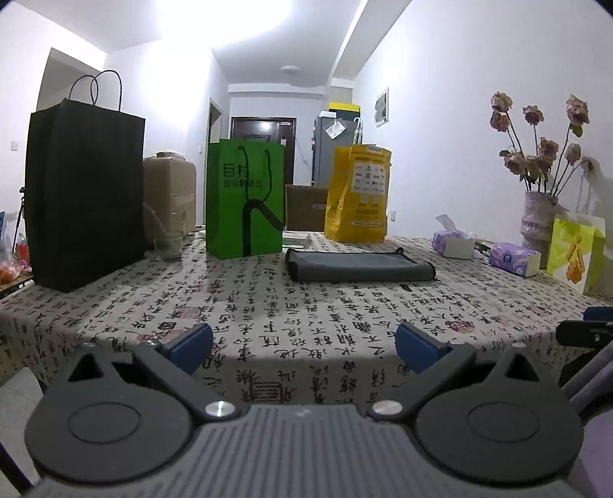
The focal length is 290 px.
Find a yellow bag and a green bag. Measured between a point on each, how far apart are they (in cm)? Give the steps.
Yellow bag: at (356, 206), depth ≈ 85.4 cm
Green bag: at (243, 170), depth ≈ 61.2 cm
Gap across the image ≈ 29.6 cm
Depth gap = 85.4 - 61.2 = 24.2 cm
Distance = √(gap across the image² + depth gap²) = √(29.6² + 24.2²) = 38.2 cm
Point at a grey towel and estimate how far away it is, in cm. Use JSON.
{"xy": [305, 265], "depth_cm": 51.0}
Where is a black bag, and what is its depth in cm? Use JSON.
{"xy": [84, 154], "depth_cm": 35.6}
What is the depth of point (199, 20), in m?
2.134
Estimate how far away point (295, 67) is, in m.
3.619
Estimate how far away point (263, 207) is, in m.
0.662
